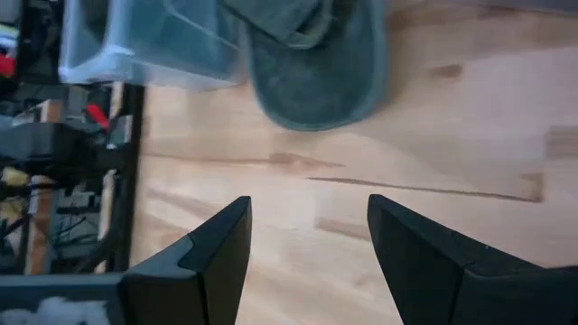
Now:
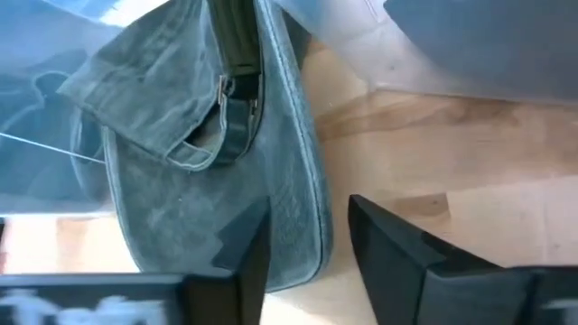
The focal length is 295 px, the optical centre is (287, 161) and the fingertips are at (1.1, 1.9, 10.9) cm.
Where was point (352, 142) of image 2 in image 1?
[413, 31]
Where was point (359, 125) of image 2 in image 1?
[420, 20]
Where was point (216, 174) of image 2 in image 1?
[314, 54]
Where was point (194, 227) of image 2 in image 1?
[299, 88]
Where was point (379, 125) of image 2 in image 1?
[433, 20]
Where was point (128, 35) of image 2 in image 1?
out of view
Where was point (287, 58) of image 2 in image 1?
out of view
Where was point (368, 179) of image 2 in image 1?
[418, 55]
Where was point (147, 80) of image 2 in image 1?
out of view
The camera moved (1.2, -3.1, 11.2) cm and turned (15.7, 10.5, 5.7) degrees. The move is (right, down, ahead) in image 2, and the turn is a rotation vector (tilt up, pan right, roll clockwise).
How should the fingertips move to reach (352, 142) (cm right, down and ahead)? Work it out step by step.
Same point in image 1: (413, 31)
Lens distortion: small
Corrected for the turn = (413, 31) rotated by (-15.7, -10.5, -5.7) degrees = (338, 116)
Parallax in y = 116 - 142 = -26 px
Pixels from centre = 116 - 161 = -45 px
Depth = (focal length * move down - pixels from centre * move ahead) / parallax = (295 * (-3.1) - (-45) * 11.2) / (-26) = (-914.5 - (-504)) / (-26) = -410.5 / (-26) = 15.8 cm
Right of the camera = (x - centre x) * depth / focal length = (352 - 287) * 15.8 / 295 = 3.5 cm
Down from the camera = (y - centre y) * depth / focal length = (142 - 161) * 15.8 / 295 = -1.0 cm
From the fingertips = (right, down, depth) - fingertips = (3.5, -1.0, 15.8) - (1.1, 1.9, 10.9) = (2.4, -2.9, 4.9) cm
Between the fingers? no
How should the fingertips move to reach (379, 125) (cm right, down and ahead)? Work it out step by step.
Same point in image 1: (433, 20)
Lens distortion: small
Corrected for the turn = (433, 20) rotated by (-15.7, -10.5, -5.7) degrees = (353, 106)
Parallax in x = 353 - 379 = -26 px
Pixels from centre = 353 - 287 = 66 px
Depth = (focal length * move right - pixels from centre * move ahead) / parallax = (295 * 1.2 - 66 * 11.2) / (-26) = (354 - 739.2) / (-26) = -385.2 / (-26) = 14.8 cm
Right of the camera = (x - centre x) * depth / focal length = (379 - 287) * 14.8 / 295 = 4.6 cm
Down from the camera = (y - centre y) * depth / focal length = (125 - 161) * 14.8 / 295 = -1.8 cm
From the fingertips = (right, down, depth) - fingertips = (4.6, -1.8, 14.8) - (1.1, 1.9, 10.9) = (3.5, -3.7, 3.9) cm
Between the fingers? no
